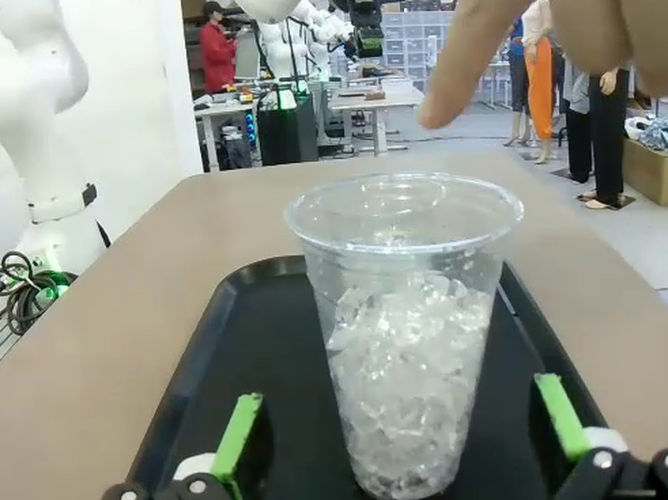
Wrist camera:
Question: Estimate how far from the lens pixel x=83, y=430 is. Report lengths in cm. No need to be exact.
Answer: 28 centimetres

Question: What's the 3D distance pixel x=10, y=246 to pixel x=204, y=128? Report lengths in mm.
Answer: 1385 millimetres

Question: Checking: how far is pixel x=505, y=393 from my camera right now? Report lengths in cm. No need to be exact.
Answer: 27 centimetres

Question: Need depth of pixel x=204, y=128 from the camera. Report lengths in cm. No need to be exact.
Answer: 293 centimetres

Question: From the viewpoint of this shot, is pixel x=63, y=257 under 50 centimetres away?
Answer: no

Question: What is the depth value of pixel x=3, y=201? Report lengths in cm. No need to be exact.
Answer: 193 centimetres

